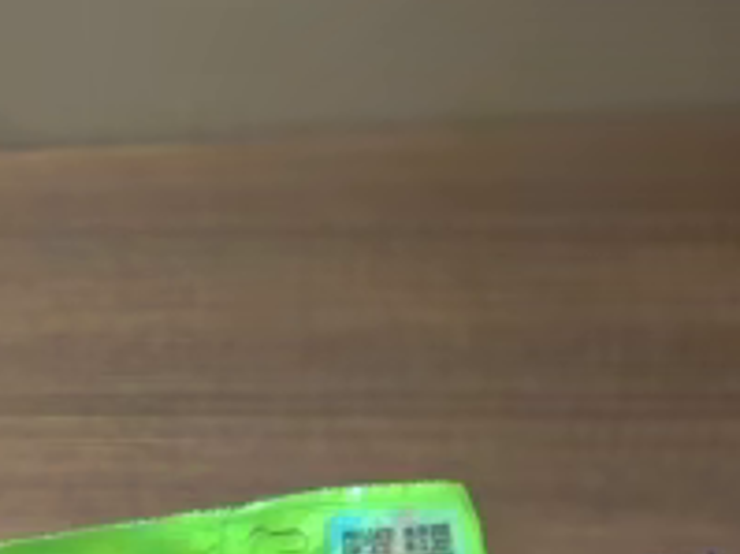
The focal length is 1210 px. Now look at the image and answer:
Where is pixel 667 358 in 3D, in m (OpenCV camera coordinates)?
(0.097, 0.027, 0.465)

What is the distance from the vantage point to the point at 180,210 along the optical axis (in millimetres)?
555

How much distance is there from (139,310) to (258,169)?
0.444 ft

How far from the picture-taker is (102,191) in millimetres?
569

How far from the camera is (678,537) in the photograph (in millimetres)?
387

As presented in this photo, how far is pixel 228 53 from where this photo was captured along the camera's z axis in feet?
2.00

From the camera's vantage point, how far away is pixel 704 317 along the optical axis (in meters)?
0.49

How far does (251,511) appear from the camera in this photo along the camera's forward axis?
1.051 ft

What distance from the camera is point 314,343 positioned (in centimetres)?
46.5

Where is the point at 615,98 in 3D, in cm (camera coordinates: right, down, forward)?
(11.7, -9.1, 65.4)

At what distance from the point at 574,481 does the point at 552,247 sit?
14.7 centimetres

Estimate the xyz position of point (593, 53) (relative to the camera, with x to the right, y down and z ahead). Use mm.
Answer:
(104, -111, 638)

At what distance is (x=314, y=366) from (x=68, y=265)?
0.412ft

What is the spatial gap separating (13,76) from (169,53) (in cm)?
8.2

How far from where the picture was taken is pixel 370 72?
0.63m

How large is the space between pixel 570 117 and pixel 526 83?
2.7 cm

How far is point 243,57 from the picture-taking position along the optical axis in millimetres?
613
